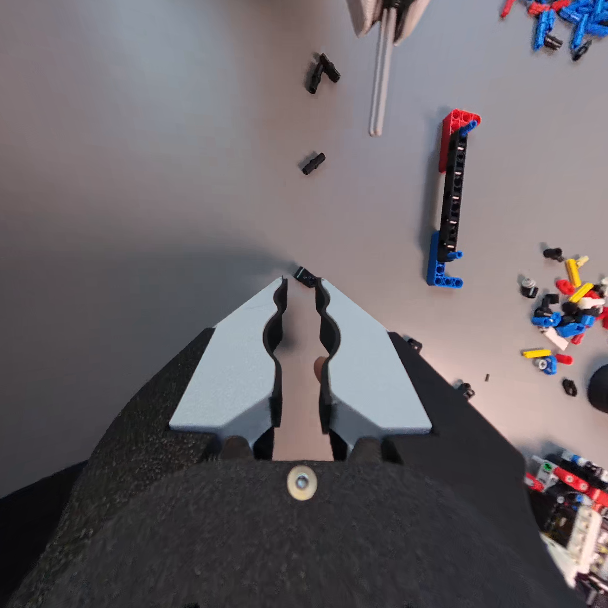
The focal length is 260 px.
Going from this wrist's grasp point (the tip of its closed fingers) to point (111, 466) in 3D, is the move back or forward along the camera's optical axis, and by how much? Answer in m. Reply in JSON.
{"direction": "back", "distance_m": 0.097}

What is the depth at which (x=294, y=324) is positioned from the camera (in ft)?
0.546

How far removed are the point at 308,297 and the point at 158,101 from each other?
5.57 inches

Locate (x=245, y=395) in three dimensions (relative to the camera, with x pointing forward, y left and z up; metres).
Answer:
(0.071, 0.016, -0.025)

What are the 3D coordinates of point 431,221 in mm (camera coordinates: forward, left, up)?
(182, -91, 59)

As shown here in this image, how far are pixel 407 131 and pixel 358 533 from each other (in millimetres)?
214

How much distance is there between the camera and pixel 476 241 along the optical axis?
190 mm

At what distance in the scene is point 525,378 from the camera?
206 mm

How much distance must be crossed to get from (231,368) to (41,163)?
0.160 m

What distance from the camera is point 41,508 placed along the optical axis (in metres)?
0.128

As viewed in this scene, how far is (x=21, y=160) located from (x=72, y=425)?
145mm

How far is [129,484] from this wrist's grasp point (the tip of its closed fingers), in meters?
0.118

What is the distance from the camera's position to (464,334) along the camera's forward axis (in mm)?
192

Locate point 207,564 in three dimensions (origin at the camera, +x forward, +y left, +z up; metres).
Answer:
(0.040, 0.015, -0.041)

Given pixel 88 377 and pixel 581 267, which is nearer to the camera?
pixel 88 377

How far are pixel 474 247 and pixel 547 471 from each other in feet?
0.585

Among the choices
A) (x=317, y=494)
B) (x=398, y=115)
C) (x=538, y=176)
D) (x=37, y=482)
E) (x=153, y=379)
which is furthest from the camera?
(x=538, y=176)

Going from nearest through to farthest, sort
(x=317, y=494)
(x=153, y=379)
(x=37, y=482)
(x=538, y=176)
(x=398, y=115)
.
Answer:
(x=317, y=494), (x=153, y=379), (x=37, y=482), (x=398, y=115), (x=538, y=176)

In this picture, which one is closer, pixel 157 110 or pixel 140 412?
pixel 140 412

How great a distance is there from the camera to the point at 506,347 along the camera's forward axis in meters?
0.201

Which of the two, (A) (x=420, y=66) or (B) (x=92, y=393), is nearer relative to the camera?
(B) (x=92, y=393)

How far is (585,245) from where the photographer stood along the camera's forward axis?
0.210 metres

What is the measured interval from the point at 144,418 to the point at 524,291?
0.835ft

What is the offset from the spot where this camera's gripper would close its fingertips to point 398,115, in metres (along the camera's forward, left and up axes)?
(0.020, -0.064, 0.113)

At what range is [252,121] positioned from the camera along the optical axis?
0.508 ft

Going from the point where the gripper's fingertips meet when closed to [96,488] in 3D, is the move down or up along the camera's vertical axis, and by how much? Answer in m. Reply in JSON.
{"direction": "down", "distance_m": 0.052}

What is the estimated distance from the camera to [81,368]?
0.143m
